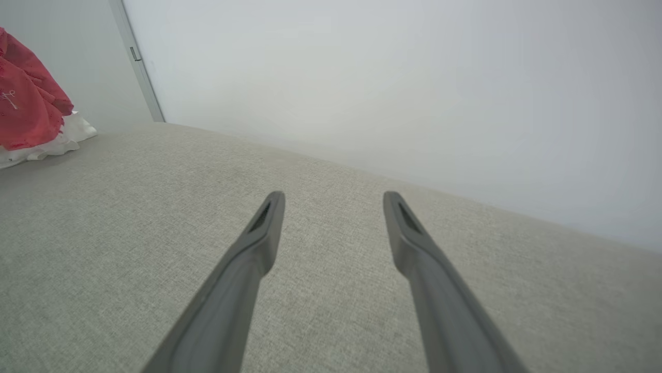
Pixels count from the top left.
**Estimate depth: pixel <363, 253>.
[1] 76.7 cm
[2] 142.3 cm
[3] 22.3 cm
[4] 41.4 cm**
[3] 22.3 cm

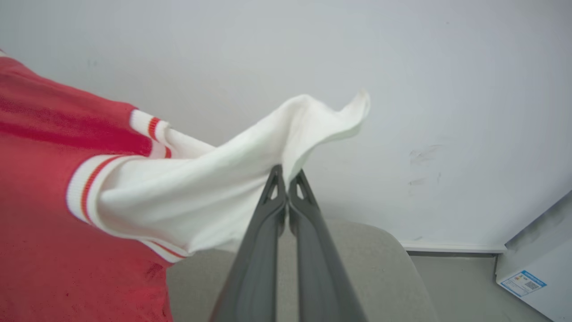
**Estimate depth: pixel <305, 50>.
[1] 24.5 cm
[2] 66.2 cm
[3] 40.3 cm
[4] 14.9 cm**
[3] 40.3 cm

